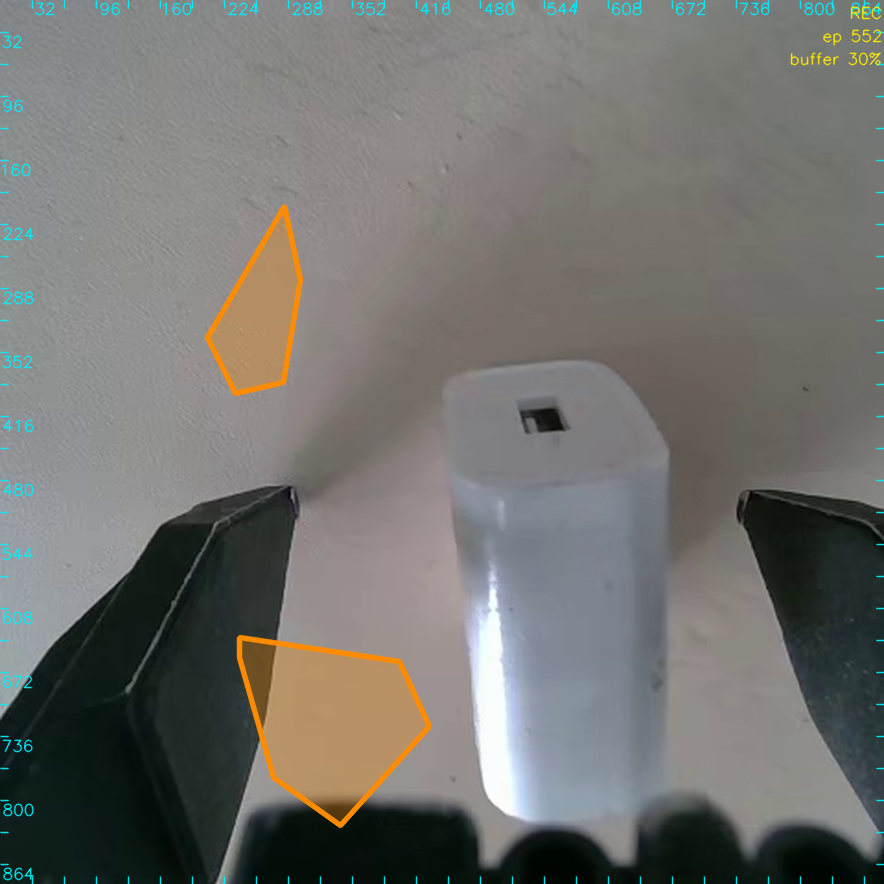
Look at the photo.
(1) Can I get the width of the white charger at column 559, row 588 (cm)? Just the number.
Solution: 2
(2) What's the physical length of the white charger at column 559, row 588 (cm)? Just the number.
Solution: 6
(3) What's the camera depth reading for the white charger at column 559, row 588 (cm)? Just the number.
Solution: 8
